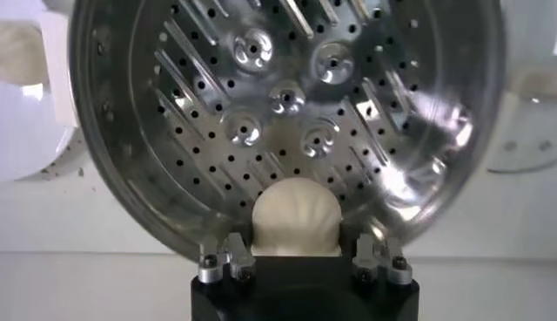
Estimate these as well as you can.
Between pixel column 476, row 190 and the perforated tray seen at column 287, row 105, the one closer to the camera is the perforated tray seen at column 287, row 105.
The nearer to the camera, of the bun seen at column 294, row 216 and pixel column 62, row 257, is the bun seen at column 294, row 216.
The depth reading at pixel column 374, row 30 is 25 centimetres.
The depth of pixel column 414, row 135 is 28 centimetres.
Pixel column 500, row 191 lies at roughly 48 centimetres from the camera.
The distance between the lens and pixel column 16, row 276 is 44 centimetres.
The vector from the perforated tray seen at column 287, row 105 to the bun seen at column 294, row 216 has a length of 11 centimetres.
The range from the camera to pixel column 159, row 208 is 24 centimetres.
